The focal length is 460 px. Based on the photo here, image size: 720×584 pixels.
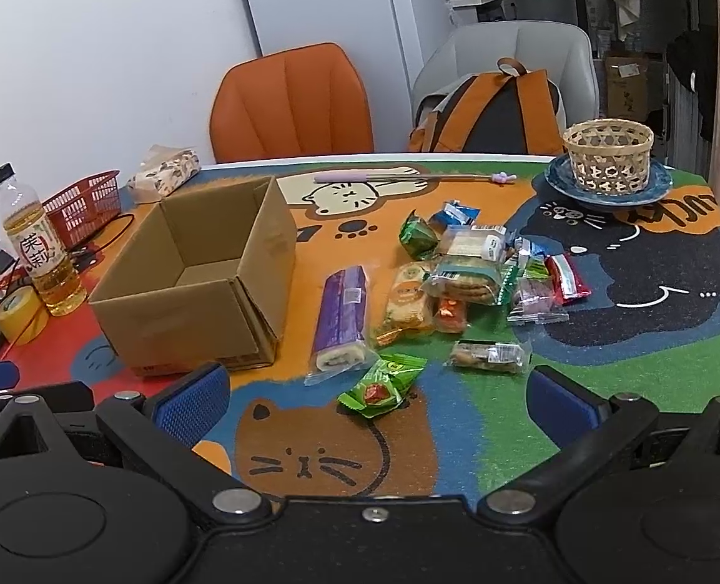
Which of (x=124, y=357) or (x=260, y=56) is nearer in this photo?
(x=124, y=357)

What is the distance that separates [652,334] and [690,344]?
0.120ft

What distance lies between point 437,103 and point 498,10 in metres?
1.536

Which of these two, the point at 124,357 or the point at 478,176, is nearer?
the point at 124,357

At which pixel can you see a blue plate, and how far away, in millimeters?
(659, 183), 463 millimeters

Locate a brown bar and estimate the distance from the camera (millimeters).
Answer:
(487,355), 345 millimeters

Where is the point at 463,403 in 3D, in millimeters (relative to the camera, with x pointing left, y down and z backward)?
(-76, 84, -336)

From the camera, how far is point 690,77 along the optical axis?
1.297 metres

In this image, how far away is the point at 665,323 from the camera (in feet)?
1.110

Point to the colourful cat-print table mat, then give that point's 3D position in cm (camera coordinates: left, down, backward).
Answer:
[644,379], at (-21.4, 7.1, -30.3)

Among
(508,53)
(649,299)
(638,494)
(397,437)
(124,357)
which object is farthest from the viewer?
(508,53)

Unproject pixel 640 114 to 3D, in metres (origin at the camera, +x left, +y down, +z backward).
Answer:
(-1.779, -1.098, -2.414)

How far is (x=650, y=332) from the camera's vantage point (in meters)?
0.337

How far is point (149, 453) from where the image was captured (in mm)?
69

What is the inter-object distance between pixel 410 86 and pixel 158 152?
2.534 feet

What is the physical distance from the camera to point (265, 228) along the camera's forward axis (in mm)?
438

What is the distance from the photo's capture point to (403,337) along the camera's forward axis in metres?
0.405

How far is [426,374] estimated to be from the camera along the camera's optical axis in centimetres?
36.8

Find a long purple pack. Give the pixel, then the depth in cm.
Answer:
[341,317], 40.1 cm

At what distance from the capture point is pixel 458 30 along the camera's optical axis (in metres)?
1.014

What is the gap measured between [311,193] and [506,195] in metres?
0.296
